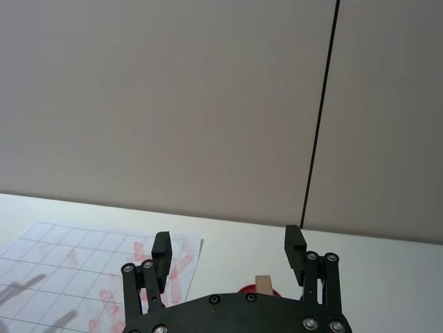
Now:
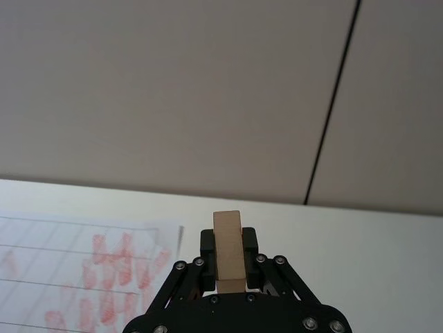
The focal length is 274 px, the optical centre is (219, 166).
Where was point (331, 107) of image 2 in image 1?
[313, 149]
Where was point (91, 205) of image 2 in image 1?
[132, 221]
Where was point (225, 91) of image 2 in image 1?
[239, 136]
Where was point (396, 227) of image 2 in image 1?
[374, 247]
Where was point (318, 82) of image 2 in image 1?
[303, 131]
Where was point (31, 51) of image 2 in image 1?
[111, 107]
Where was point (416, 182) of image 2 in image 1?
[385, 209]
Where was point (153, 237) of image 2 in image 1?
[180, 245]
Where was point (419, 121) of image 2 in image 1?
[377, 160]
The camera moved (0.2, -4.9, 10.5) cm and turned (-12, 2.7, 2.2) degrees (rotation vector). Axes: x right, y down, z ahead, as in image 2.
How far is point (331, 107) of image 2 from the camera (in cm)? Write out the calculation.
Match in image 1: (313, 149)
Lens distortion: small
Corrected for the turn = (313, 149) rotated by (12, -2.7, -2.2) degrees = (300, 87)
Shift in x = 300 - 331 = -31 px
Pixels from centre = 300 - 219 = 81 px
Depth = (focal length * move right - pixels from centre * move ahead) / shift = (274 * 0.2 - 81 * 10.5) / (-31) = (54.8 - 850.5) / (-31) = -795.7 / (-31) = 25.7 cm
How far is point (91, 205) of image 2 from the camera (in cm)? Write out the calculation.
Match in image 1: (132, 221)
Lens distortion: small
Corrected for the turn = (132, 221) rotated by (12, -2.7, -2.2) degrees = (121, 167)
Shift in y = 167 - 205 = -38 px
Pixels from centre = 167 - 166 = 1 px
Depth = (focal length * move down - pixels from centre * move ahead) / shift = (274 * (-4.9) - 1 * 10.5) / (-38) = (-1342.6 - 10.5) / (-38) = -1353.1 / (-38) = 35.6 cm
